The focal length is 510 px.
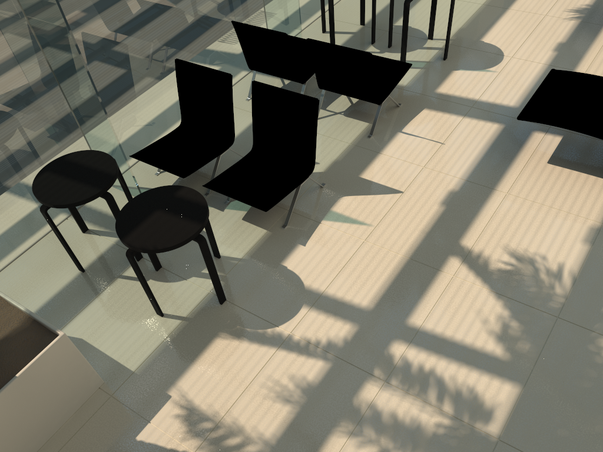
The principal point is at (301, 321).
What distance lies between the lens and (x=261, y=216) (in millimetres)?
4755

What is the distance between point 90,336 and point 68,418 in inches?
28.5

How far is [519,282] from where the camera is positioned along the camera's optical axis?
403 cm

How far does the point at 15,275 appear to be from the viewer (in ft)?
15.1

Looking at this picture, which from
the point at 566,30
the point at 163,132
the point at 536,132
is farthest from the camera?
the point at 566,30

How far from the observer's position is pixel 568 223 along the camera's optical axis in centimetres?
436

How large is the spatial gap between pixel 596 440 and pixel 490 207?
221 cm

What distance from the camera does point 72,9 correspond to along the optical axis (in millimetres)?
4216

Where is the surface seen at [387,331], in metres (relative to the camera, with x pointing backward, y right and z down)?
(-3.88, 0.65, 0.08)

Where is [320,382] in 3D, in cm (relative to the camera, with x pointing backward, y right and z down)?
(-367, 14, 43)

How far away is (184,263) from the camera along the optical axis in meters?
4.49

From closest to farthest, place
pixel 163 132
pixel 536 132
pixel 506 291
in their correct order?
1. pixel 506 291
2. pixel 536 132
3. pixel 163 132

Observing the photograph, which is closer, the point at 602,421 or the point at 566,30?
the point at 602,421

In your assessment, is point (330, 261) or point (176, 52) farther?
point (176, 52)

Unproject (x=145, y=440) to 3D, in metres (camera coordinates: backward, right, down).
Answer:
(-3.53, -1.07, 0.82)

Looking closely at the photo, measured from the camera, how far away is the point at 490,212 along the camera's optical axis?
14.8 ft

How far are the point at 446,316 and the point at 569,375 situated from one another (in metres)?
0.93

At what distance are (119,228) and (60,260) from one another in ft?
4.32

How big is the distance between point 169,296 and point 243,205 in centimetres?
121

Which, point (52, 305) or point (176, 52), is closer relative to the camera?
point (52, 305)

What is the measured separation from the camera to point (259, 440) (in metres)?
3.45

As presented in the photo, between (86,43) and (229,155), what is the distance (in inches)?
62.5

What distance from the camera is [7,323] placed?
11.3 ft
